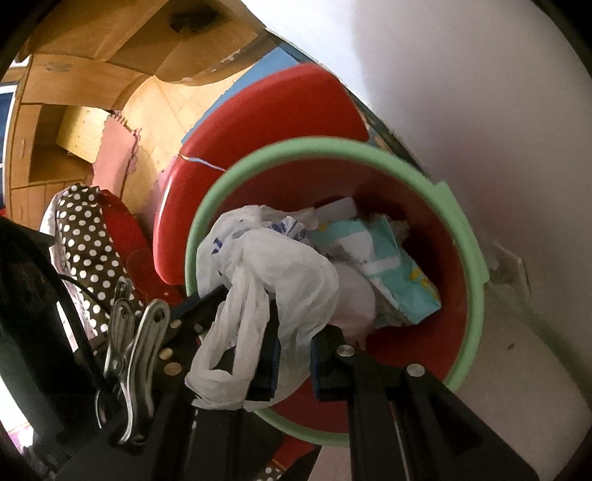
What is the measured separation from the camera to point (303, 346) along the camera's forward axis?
0.10 m

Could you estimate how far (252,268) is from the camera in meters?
0.11

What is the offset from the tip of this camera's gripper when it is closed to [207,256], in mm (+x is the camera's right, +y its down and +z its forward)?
(-55, -32, 6)

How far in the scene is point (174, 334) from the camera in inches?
4.11

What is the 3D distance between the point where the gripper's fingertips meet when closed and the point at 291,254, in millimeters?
43

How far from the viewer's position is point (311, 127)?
0.18 metres

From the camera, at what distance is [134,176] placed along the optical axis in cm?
95.6

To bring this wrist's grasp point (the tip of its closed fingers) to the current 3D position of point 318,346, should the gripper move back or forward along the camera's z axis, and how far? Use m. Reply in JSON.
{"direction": "back", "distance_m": 0.043}

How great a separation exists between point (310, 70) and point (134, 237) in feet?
3.10

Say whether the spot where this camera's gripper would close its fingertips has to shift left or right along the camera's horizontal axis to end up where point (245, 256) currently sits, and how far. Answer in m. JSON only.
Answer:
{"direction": "left", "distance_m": 0.026}

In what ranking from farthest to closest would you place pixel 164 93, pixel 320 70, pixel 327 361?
pixel 164 93 > pixel 320 70 > pixel 327 361

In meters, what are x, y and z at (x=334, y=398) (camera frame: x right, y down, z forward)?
(0.014, 0.055, 0.071)

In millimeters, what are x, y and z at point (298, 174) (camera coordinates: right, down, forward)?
(3, -55, 163)

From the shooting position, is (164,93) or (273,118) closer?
(273,118)

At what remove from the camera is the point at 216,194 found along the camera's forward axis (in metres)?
0.17

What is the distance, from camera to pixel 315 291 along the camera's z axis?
9.8 centimetres

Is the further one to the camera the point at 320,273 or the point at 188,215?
the point at 188,215

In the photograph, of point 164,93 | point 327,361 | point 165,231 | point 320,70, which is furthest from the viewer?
point 164,93

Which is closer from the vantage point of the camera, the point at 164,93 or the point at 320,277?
the point at 320,277

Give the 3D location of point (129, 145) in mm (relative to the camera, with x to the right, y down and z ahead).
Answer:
(-930, -582, 939)

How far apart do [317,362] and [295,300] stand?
29 mm

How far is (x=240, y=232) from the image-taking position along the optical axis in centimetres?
12.6

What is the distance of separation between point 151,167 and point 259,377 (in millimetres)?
1149

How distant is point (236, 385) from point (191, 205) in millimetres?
178

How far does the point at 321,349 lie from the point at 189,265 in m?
0.15

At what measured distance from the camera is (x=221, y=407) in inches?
2.21

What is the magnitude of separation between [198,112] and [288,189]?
840 millimetres
